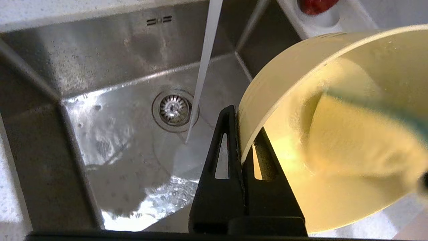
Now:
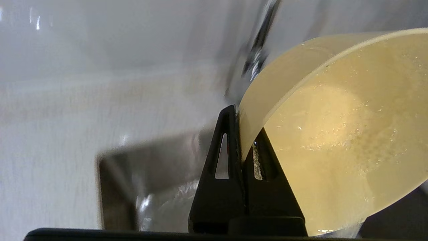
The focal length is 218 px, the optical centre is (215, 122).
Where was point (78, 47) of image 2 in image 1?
out of view
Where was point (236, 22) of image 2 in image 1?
out of view
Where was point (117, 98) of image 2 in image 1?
out of view
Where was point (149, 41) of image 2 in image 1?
out of view
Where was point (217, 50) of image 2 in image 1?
out of view
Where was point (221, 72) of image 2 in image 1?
out of view
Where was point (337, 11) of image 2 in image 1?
out of view
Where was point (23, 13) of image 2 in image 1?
out of view
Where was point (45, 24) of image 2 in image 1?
out of view
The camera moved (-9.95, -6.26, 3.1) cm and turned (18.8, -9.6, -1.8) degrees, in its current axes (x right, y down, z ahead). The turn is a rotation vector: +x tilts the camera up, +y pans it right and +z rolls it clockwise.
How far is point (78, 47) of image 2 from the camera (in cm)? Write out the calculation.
Match in image 1: out of view, so can't triangulate
Depth ≈ 36.1 cm
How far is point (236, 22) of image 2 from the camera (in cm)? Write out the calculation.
Match in image 1: out of view, so can't triangulate
Depth ≈ 42.3 cm
